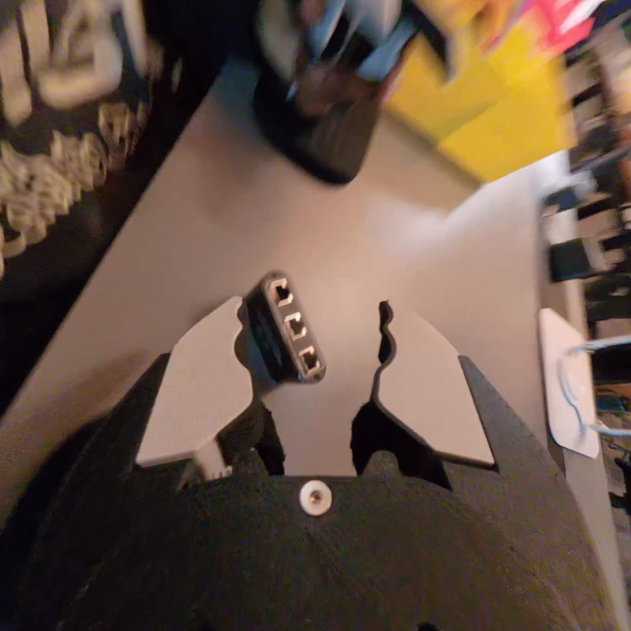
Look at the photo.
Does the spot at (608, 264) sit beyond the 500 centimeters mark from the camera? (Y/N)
N
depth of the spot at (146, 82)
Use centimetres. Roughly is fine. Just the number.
21
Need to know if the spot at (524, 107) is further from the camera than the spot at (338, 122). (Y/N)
Y
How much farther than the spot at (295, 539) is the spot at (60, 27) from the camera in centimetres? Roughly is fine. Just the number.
11
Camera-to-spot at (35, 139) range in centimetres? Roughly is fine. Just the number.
16
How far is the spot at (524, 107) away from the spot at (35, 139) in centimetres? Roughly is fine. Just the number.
48
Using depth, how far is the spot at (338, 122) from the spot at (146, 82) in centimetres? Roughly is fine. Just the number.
17
